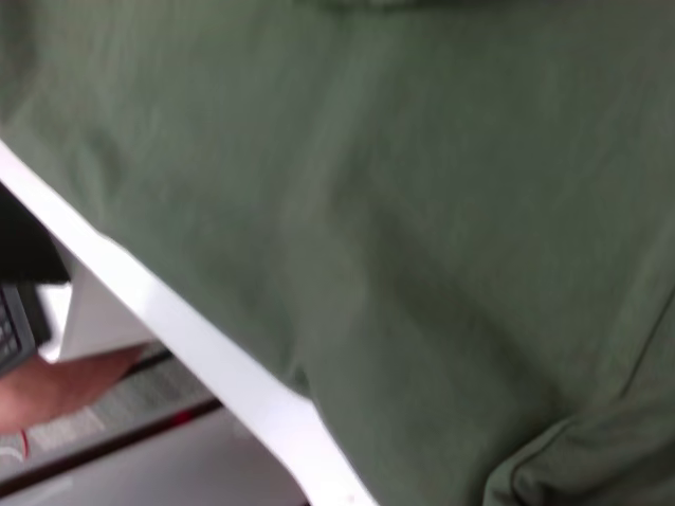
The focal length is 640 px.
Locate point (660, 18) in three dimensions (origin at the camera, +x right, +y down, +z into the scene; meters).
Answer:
(0.085, -0.062, 0.169)

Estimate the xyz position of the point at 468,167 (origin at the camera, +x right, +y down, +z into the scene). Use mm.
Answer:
(42, -27, 205)

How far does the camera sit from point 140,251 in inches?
11.33

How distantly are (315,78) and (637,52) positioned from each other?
10.7 centimetres

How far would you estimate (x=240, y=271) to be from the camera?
26.0 cm

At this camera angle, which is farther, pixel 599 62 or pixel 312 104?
pixel 312 104

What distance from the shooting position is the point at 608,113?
0.179 metres

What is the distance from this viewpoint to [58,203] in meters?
0.324

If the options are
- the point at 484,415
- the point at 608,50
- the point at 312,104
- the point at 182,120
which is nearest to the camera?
the point at 608,50

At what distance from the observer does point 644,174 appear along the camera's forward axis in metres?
0.175

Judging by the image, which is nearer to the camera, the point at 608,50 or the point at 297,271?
the point at 608,50

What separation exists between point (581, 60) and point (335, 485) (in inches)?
6.67

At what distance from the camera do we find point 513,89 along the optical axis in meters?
0.193

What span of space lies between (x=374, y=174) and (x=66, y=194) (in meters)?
0.173

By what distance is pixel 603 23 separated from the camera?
177mm

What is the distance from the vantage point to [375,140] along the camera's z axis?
22.0 cm

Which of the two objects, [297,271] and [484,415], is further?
[297,271]

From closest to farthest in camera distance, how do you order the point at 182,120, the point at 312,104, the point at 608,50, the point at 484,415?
the point at 608,50, the point at 484,415, the point at 312,104, the point at 182,120

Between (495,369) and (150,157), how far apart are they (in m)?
0.176

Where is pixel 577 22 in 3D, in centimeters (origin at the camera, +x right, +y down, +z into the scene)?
(6.7, -6.5, 18.1)

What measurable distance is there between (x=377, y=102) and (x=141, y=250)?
0.132 m

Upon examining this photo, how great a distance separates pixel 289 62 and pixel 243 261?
0.079m

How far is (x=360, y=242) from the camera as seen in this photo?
22.2 cm
